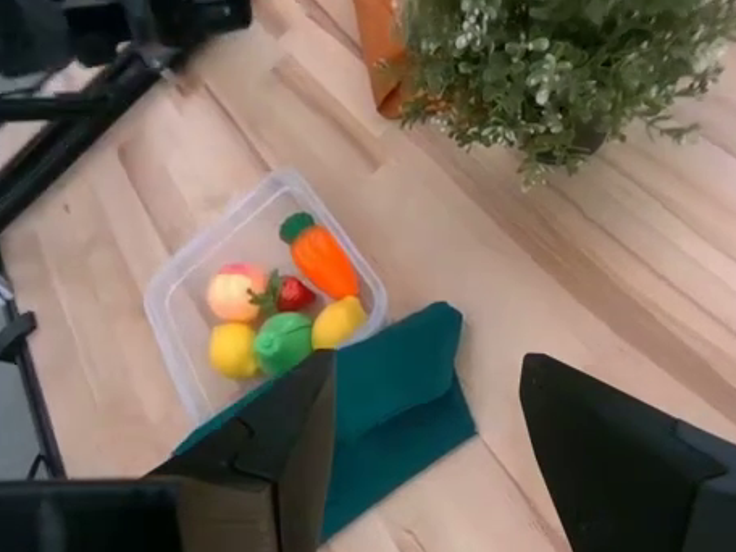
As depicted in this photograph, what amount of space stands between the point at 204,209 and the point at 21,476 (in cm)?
31.4

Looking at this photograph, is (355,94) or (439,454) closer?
(439,454)

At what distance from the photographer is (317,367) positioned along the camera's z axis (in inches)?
3.81

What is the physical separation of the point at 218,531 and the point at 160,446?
0.466 m

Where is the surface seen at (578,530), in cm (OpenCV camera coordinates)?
(3.4, 4.1, 8.4)

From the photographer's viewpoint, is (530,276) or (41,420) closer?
(530,276)

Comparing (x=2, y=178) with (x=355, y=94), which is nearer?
(x=355, y=94)

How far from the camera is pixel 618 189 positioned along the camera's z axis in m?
0.380

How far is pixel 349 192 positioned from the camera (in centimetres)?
47.7

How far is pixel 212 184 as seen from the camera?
1.811 ft

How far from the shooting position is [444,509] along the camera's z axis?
350 millimetres

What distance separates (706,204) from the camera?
1.158 ft

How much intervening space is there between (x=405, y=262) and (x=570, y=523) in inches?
13.64

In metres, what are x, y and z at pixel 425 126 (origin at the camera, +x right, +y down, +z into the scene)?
(0.051, -0.133, 0.470)

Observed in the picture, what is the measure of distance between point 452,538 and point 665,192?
27.8 centimetres

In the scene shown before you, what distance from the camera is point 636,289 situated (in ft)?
1.153

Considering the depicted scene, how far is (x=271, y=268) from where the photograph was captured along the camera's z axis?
47.2 centimetres

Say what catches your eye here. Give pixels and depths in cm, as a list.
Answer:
- tupperware (176,307): 44.7 cm
- orange carrot (323,259): 41.5 cm
